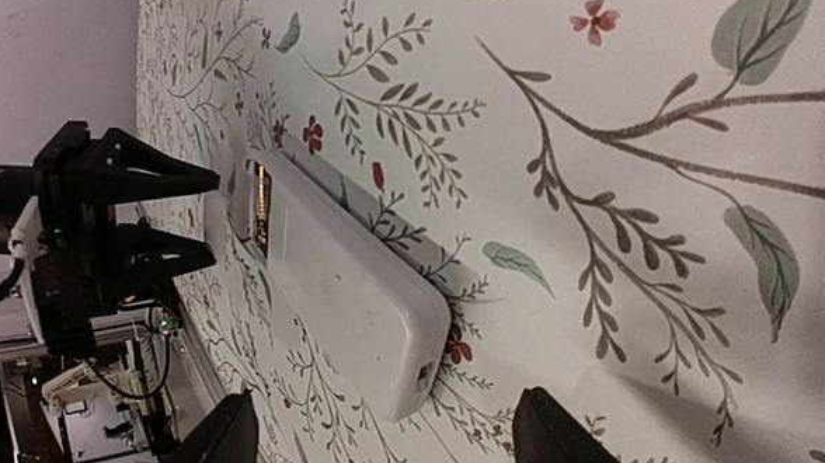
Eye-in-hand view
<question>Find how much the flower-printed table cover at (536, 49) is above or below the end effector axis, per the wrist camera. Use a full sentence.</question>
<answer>For the arm to point straight at the flower-printed table cover at (536, 49), its up/down shift in the gripper's own frame is 68 millimetres up.</answer>
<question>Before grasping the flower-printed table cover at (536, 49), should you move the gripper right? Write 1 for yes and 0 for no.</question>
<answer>1</answer>
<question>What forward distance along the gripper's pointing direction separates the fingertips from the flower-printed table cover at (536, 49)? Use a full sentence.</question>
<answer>The axial distance from the jaws to the flower-printed table cover at (536, 49) is 47 millimetres.</answer>
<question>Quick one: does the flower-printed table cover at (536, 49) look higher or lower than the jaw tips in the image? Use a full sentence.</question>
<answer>In the image, the flower-printed table cover at (536, 49) appears higher than the jaw tips.</answer>
